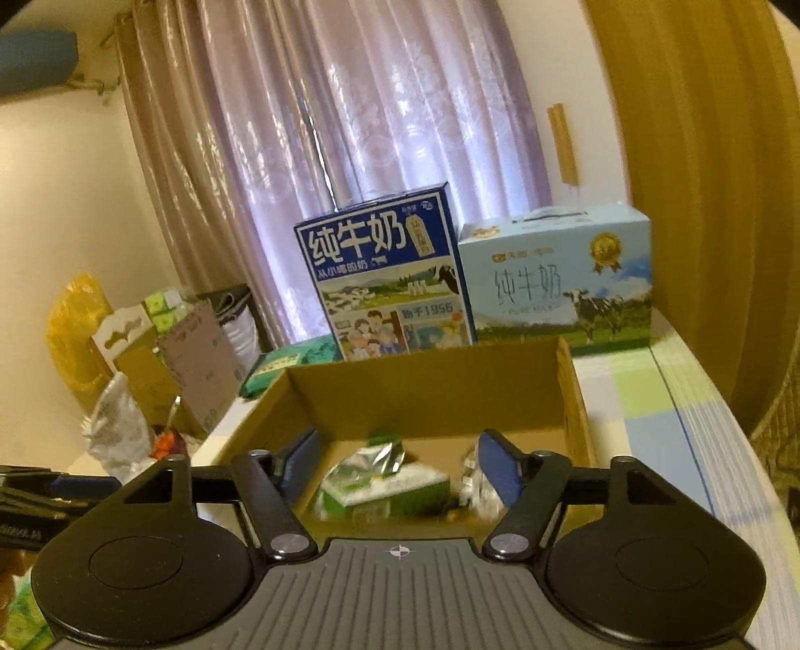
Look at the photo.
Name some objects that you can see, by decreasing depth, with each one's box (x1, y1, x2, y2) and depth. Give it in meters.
white plastic bag: [222, 308, 262, 376], 1.538 m
green package: [151, 312, 178, 335], 1.326 m
purple curtain: [117, 0, 550, 346], 1.298 m
white plastic bag: [83, 372, 154, 484], 0.955 m
green package: [240, 335, 342, 399], 0.669 m
blue milk box: [295, 184, 474, 360], 0.534 m
blue milk box: [459, 203, 652, 356], 0.463 m
open cardboard box: [218, 337, 596, 544], 0.434 m
clear plastic wrapper: [324, 440, 405, 492], 0.383 m
green package: [320, 462, 450, 524], 0.331 m

